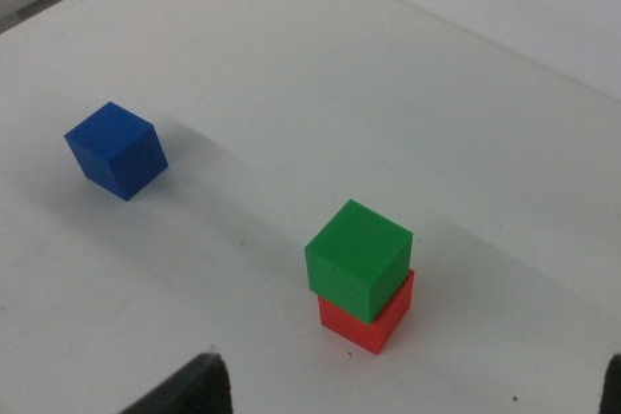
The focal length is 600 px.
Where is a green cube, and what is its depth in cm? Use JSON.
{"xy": [359, 249], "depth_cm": 37.6}
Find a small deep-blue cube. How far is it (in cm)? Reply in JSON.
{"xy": [112, 142], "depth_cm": 48.2}
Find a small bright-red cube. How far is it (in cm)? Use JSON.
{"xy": [369, 334], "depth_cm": 42.5}
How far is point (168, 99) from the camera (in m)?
0.581
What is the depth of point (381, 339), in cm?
43.8
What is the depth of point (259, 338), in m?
0.451
